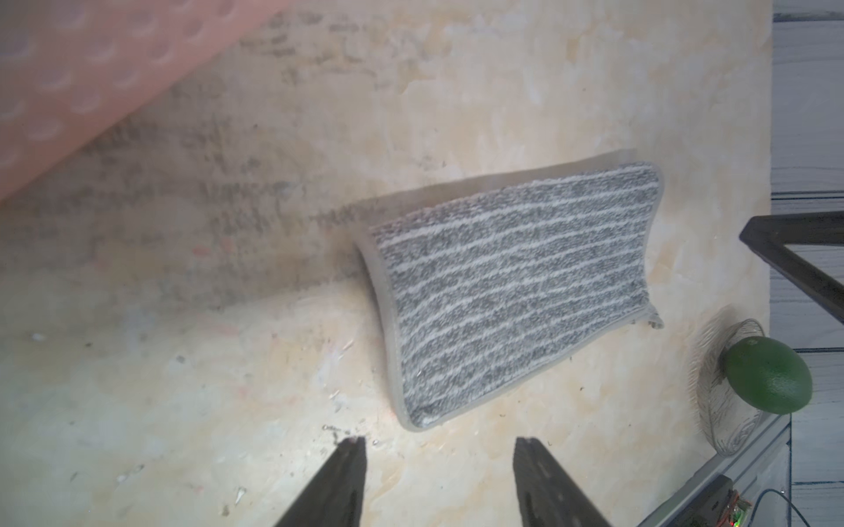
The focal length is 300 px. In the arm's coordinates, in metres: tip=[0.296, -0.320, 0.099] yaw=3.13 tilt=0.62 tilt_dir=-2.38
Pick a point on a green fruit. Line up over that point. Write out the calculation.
Green fruit: at (769, 376)
Spot straight below the gripper: (362, 358)
Gap right in the picture ≈ 0.411 m
Gap up in the picture ≈ -0.064 m
Picture right, in the arm's axes = (cos(yaw), sin(yaw)) = (cos(3.13), sin(3.13)) = (-1.000, 0.012)
Picture up, in the arm's axes = (-sin(yaw), cos(yaw)) = (-0.012, -1.000)
Move = gap right * picture right + gap up * picture up = 0.411 * (-1.000, 0.012) + (-0.064) * (-0.012, -1.000) = (-0.410, 0.069) m
Target = tip + move = (0.296, -0.320) + (-0.410, 0.069) = (-0.114, -0.251) m
Length of the move = sqrt((-0.410)^2 + 0.069^2) = 0.416 m
Lined up to begin with (within 0.02 m)? 0.416 >= 0.02, so no
